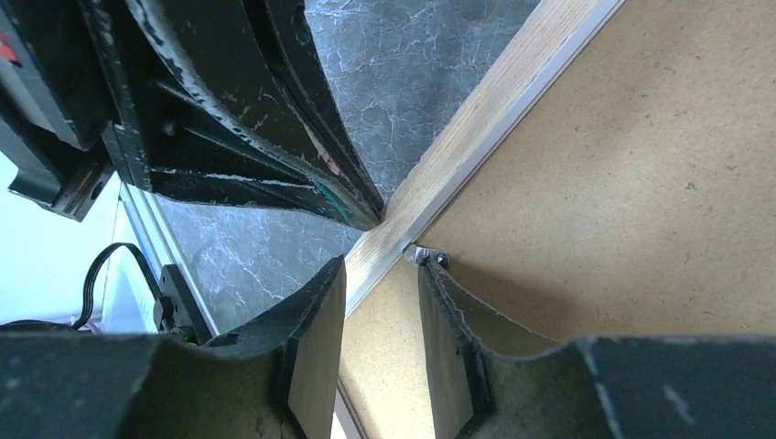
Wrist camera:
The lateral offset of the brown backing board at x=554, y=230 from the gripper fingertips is 5 cm to the right.
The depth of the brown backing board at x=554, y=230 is 12 cm.
